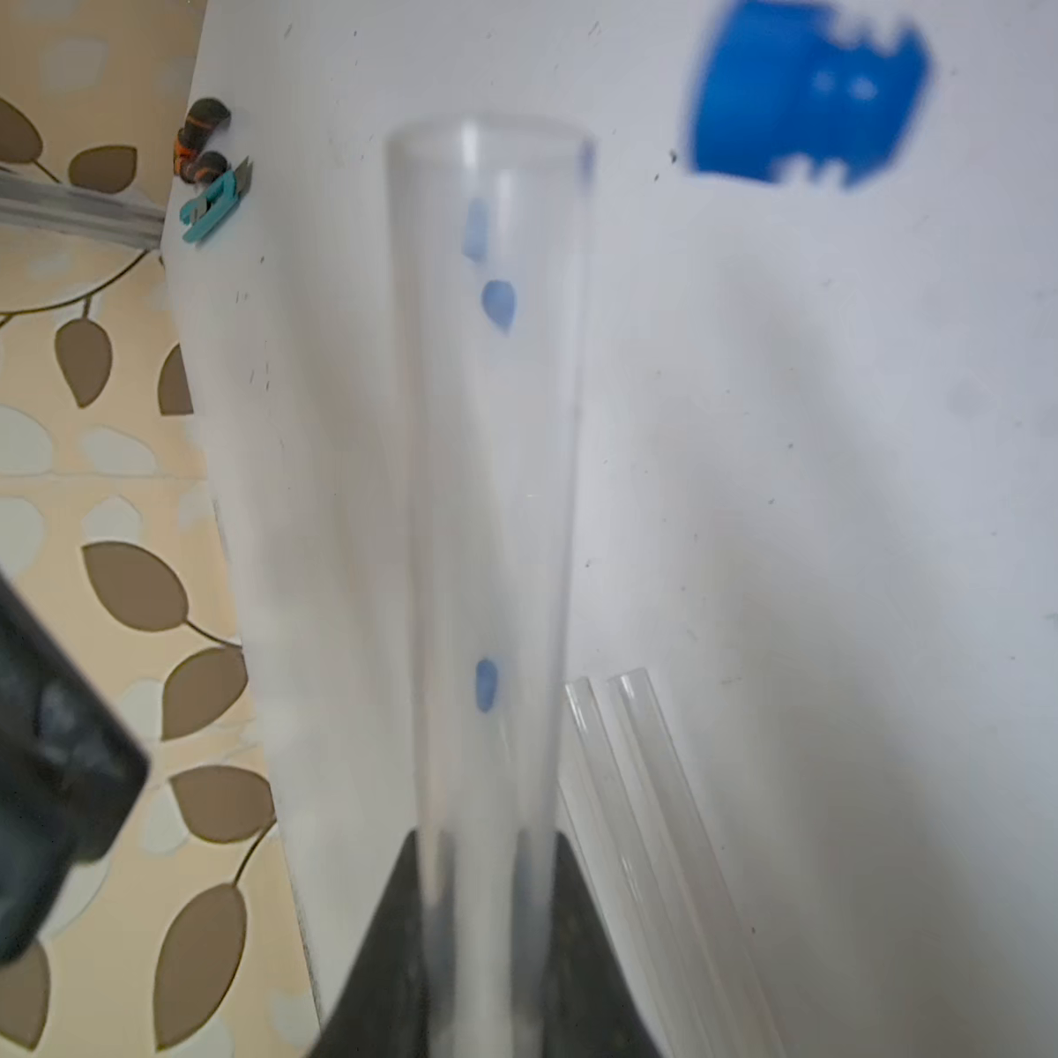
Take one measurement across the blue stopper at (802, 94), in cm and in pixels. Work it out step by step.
True span ~ 6.1 cm
Edges: (702, 78), (912, 112)
Span in pixels = sqrt((912 - 702)**2 + (112 - 78)**2) = 213 px
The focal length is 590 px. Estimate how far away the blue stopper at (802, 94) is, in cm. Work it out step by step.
Distance from the camera = focal length * true span / span in pixels = 590 * 6.1 / 213 = 16.9 cm
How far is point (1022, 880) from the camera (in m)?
0.138
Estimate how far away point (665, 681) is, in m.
0.210
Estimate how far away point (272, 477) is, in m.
0.495
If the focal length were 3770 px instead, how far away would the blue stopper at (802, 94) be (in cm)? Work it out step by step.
Distance from the camera = focal length * true span / span in pixels = 3770 * 6.1 / 213 = 108.0 cm
